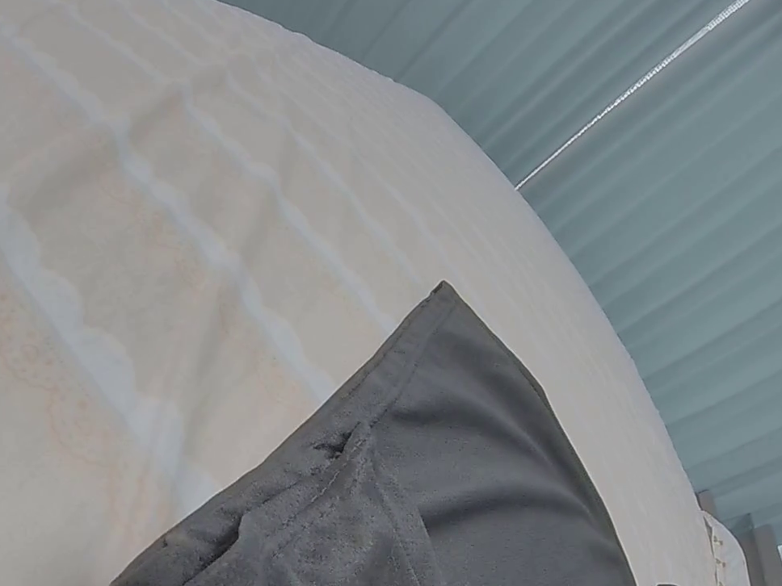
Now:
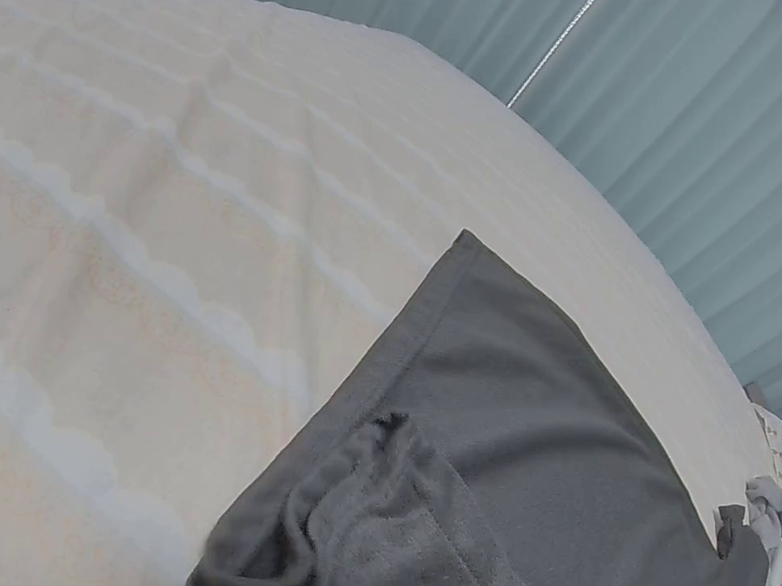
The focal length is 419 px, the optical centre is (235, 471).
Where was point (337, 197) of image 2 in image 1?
[295, 233]
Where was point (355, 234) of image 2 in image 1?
[303, 277]
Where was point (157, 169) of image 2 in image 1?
[91, 167]
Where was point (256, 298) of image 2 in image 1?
[152, 331]
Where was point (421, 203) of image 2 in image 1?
[392, 257]
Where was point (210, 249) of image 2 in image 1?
[116, 266]
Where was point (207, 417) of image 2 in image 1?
[41, 471]
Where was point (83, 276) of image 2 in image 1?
out of view
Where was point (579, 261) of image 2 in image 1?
[552, 348]
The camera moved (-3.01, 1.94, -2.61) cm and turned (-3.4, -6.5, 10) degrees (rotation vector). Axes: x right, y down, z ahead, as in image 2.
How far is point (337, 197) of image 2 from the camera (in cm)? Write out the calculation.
Match in image 1: (295, 233)
Lens distortion: too large to triangulate
Estimated depth ≈ 22.0 cm
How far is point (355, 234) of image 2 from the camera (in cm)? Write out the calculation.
Match in image 1: (303, 277)
Lens distortion: too large to triangulate
Estimated depth ≈ 21.0 cm
